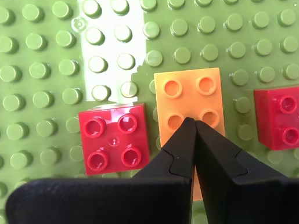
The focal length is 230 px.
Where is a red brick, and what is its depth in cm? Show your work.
Location: (114, 137)
Edges: (82, 142), (147, 134)
Apparent size = sqrt((147 - 82)^2 + (142 - 134)^2) = 65 px
Actual size: about 2.8 cm
Distance = focal length * actual size / apparent size = 230 * 2.8 / 65 = 9.9 cm
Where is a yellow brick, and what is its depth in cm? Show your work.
Location: (189, 92)
Edges: (157, 109), (221, 103)
Apparent size = sqrt((221 - 157)^2 + (109 - 103)^2) = 64 px
Actual size: about 2.9 cm
Distance = focal length * actual size / apparent size = 230 * 2.9 / 64 = 10.4 cm
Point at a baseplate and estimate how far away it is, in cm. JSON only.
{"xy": [247, 8], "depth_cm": 11.4}
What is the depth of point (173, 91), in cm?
10.2
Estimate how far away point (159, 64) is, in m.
0.114
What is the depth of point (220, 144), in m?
0.078
